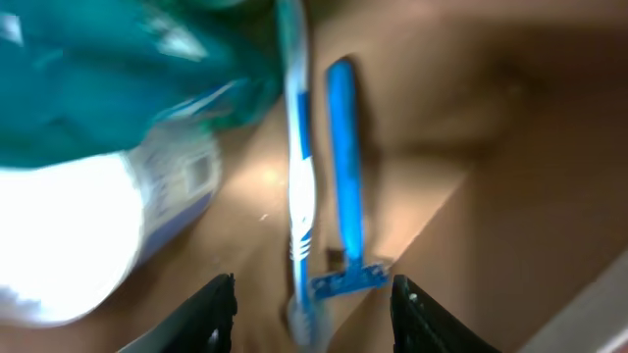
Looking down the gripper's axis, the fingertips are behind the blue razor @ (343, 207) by 2.8 inches.
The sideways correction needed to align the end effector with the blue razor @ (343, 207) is 0.6 inches to the right.
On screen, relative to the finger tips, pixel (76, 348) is lower.
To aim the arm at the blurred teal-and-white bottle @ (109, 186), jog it 2.4 inches to the left and 1.1 inches up.
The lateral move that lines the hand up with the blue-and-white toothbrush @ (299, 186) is 0.3 inches to the left.
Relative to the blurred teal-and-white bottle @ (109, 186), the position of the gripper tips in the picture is lower.
